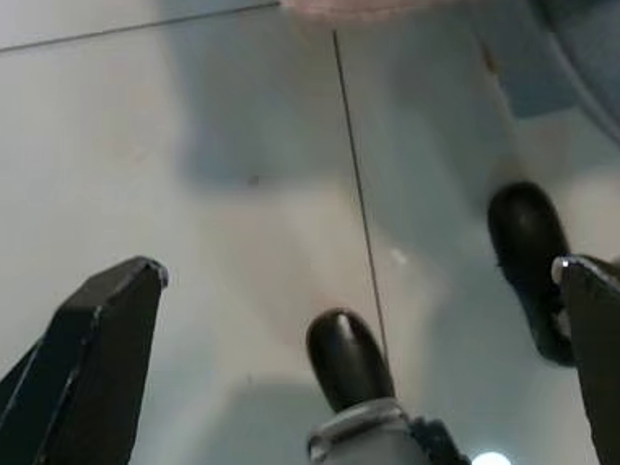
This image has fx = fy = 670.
Q1. Camera-to-spot at (515, 343) range? [cm]
A1. around 66.2 cm

Q2. Please tell me the depth of the spot at (243, 215) as seen from the camera. [cm]
A2. around 67.7 cm

Q3. Camera distance of the spot at (122, 451)? [cm]
A3. around 9.1 cm

